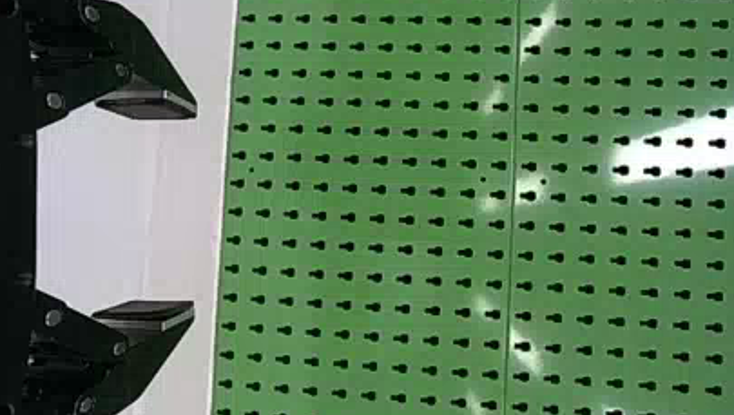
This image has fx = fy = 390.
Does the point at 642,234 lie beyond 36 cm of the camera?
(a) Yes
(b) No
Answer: (a)
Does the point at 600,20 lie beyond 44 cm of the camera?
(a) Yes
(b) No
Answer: (a)
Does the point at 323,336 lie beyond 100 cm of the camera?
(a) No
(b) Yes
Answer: (a)
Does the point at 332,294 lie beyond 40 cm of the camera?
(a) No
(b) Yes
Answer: (b)
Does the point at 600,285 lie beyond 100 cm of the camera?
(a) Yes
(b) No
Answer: (b)
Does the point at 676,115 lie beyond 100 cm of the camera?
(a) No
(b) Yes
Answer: (a)
